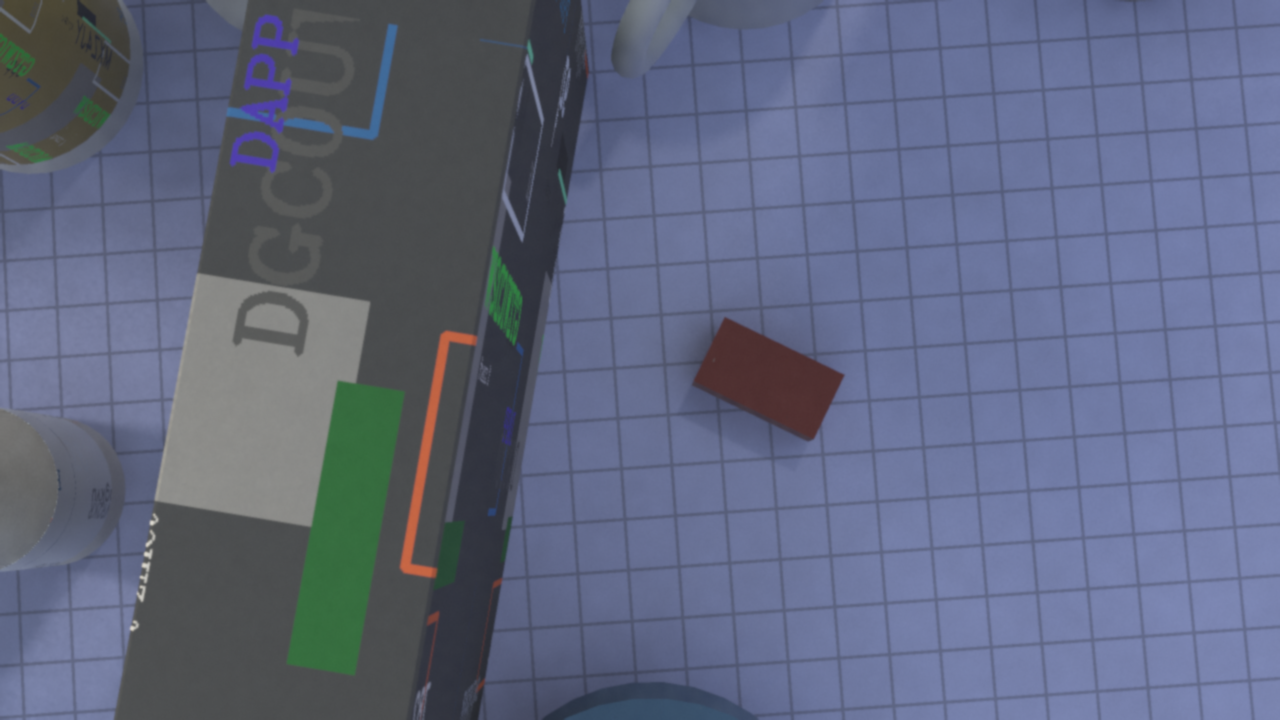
What's the z-distance of point (21, 538) from the camera?
Answer: Around 480 mm
Distance of point (248, 677) from the lens?
Answer: Around 359 mm
Need depth of the block near (768, 380) from the camera.
Answer: Around 542 mm
